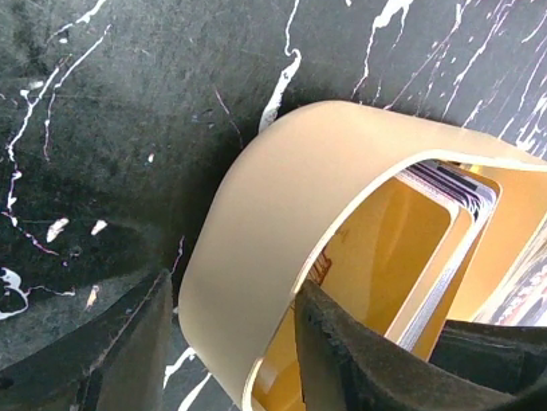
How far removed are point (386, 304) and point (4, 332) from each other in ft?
0.37

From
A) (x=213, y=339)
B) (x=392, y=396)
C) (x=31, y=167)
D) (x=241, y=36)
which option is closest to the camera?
(x=392, y=396)

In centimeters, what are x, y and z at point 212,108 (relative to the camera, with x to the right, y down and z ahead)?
(-1.6, -2.6, 14.0)

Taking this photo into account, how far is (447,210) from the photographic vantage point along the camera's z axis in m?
0.15

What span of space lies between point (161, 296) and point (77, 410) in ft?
0.21

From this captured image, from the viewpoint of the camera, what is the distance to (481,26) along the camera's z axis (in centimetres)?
21.3

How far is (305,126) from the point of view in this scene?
0.489 feet

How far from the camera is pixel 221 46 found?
0.13 metres

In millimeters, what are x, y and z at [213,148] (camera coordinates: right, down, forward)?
(-17, -16, 148)

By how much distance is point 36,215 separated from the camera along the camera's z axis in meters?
0.12

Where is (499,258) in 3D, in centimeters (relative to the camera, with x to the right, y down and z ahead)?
(11.1, 2.6, 26.6)

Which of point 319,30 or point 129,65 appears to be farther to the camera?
point 319,30

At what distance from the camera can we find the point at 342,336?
0.320 ft

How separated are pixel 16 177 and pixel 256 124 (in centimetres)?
6.9

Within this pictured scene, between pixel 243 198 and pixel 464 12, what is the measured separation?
0.12m

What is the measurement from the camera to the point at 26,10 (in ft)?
0.31

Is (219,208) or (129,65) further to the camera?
(219,208)

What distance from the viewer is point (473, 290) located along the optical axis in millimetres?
269

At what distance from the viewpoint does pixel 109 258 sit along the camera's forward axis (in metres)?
0.14

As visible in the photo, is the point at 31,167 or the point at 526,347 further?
the point at 526,347

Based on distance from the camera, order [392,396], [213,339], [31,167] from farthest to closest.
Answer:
[213,339], [31,167], [392,396]

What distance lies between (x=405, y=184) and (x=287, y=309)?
0.05 meters
